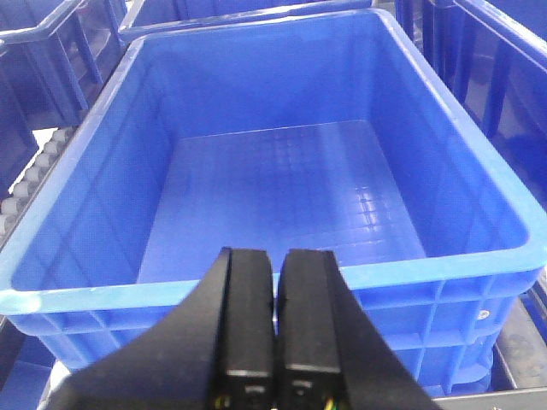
The camera sees pixel 196,32 at a depth of 55.6 centimeters.
Between pixel 523,286 and pixel 310,304, the distance is 19.0 centimeters.
The Euclidean distance from pixel 296,32 to pixel 237,81 measures 10.4 centimeters.
The distance from pixel 505,26 to pixel 196,32 is 36.3 centimeters.
In this image, the depth of pixel 505,26 is roughly 45.4 centimeters.
Pixel 237,81 and pixel 523,286 differ in depth, and the closer of them is pixel 523,286.
Comparing pixel 310,304 with pixel 83,355, the nearer to the camera is pixel 310,304.
The distance between the lens and pixel 296,32 is 55.3 centimeters.
